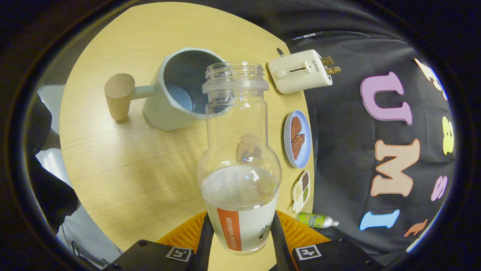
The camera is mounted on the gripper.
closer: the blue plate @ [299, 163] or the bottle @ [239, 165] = the bottle
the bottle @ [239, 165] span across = 0.050 meters
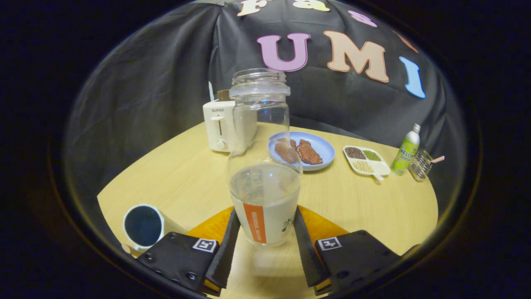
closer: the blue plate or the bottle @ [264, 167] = the bottle
